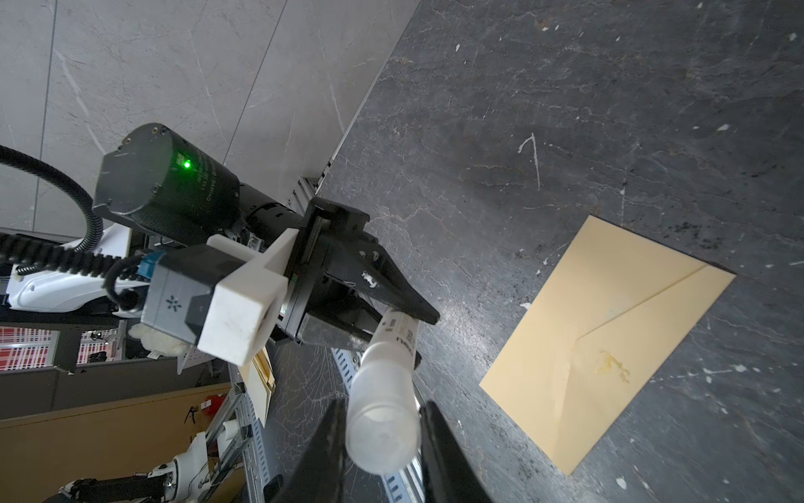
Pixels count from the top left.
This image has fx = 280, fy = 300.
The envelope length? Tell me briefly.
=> Maybe 8.6 inches.
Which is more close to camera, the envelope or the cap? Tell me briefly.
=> The cap, it seems.
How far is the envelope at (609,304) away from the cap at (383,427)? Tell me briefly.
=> approx 11.2 inches
